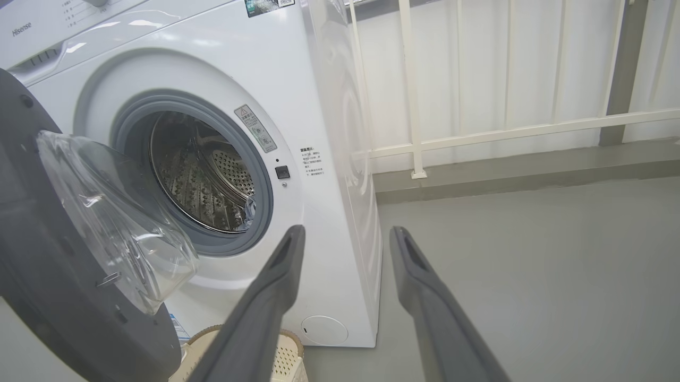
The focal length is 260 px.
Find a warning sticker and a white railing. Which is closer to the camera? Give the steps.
Warning sticker: pixel (244, 113), depth ≈ 39.6 cm
White railing: pixel (558, 126), depth ≈ 103.2 cm
Compare the depths: 39.6 < 103.2
Closer: warning sticker
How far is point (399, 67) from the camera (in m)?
1.030
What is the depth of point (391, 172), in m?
1.240
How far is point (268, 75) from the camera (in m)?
0.352
